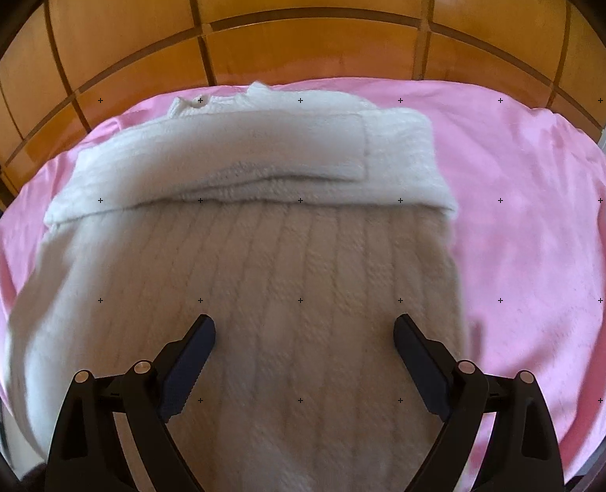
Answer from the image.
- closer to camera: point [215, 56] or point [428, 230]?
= point [428, 230]
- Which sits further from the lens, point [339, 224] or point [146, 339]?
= point [339, 224]
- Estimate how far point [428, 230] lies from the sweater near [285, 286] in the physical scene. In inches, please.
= 3.6
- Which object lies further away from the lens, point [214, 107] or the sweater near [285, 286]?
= point [214, 107]
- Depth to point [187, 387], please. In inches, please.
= 2.9
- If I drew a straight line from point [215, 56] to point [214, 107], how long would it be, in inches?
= 7.6
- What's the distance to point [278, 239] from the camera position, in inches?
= 5.7
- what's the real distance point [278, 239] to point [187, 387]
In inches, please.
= 3.8
